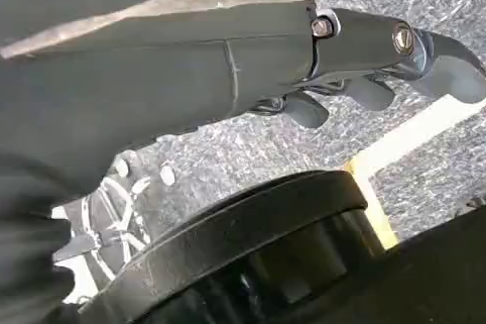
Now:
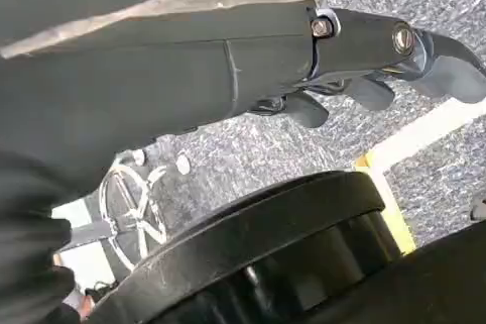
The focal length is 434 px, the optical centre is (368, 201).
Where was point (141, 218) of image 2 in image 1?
[125, 230]
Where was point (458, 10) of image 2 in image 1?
[437, 18]
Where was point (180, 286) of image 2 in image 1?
[168, 283]
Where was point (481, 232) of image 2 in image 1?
[461, 224]
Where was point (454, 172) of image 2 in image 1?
[437, 176]
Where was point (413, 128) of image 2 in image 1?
[396, 134]
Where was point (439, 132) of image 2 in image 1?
[422, 138]
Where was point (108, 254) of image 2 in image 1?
[91, 267]
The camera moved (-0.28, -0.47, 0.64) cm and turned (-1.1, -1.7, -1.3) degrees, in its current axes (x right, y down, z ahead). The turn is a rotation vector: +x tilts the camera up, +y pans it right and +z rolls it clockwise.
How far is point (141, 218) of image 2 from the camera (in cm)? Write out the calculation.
In image 1: (125, 230)
Lens distortion: small
Corrected for the turn = (125, 230) rotated by (1.1, 1.7, 1.3) degrees = (141, 216)
Parallax in y = 216 - 218 = -2 px, too small to triangulate
Estimated depth ~ 134.9 cm
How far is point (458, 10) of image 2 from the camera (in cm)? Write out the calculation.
In image 1: (437, 18)
Lens distortion: small
Corrected for the turn = (437, 18) rotated by (1.1, 1.7, 1.3) degrees = (455, 9)
Parallax in x = 455 - 458 = -3 px, too small to triangulate
Estimated depth ~ 64.5 cm
